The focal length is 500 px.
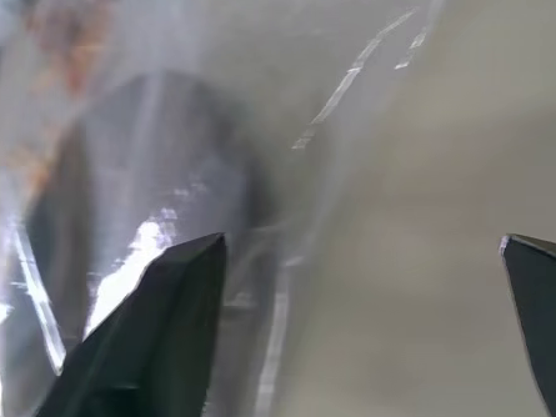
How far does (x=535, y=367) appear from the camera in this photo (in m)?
0.084

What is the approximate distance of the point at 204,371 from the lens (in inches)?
3.30

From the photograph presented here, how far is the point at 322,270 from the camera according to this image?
160 mm

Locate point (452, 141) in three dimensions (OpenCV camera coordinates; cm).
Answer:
(4.8, -1.8, 13.2)

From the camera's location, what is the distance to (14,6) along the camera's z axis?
0.438m

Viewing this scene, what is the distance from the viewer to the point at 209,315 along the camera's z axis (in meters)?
0.088

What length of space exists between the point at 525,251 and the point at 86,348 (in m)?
0.078

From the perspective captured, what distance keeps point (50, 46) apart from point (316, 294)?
11.40 inches

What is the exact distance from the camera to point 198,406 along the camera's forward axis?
0.258 ft

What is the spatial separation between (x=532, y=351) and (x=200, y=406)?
0.196ft

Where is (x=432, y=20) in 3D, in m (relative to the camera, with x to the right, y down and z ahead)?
(0.044, -0.054, 0.138)

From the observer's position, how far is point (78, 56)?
31.0 centimetres

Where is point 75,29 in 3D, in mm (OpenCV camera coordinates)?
(-125, -112, 322)

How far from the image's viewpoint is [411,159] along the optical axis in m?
0.140

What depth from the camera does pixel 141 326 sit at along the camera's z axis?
0.068m
